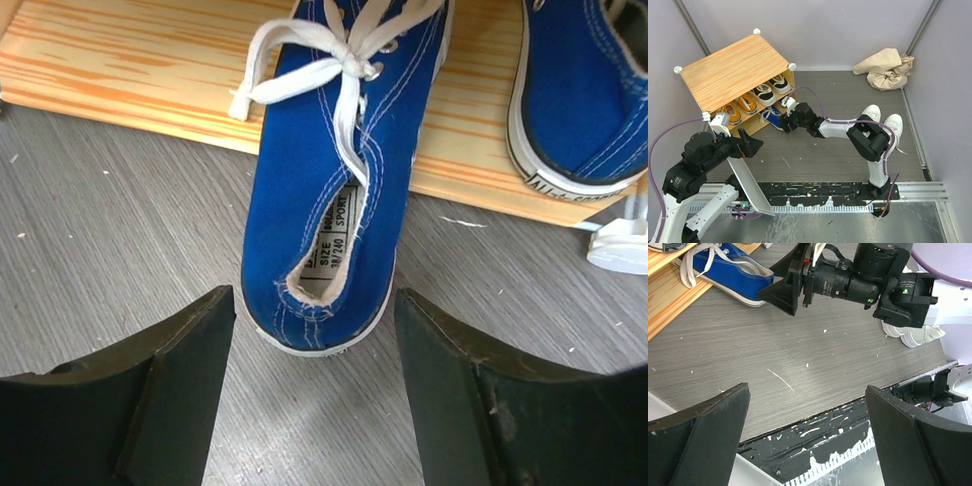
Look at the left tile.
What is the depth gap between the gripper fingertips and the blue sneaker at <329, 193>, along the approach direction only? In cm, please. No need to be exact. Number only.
4

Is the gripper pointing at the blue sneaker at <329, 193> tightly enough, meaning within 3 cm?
Yep

